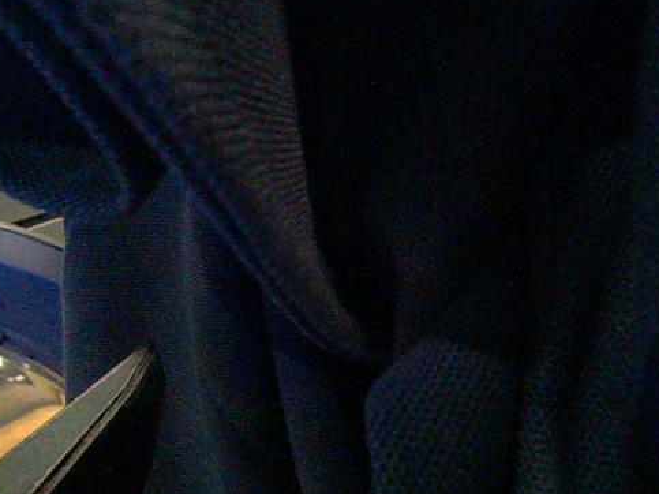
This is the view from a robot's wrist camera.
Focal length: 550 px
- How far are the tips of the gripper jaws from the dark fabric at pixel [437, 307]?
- 2.7 centimetres.
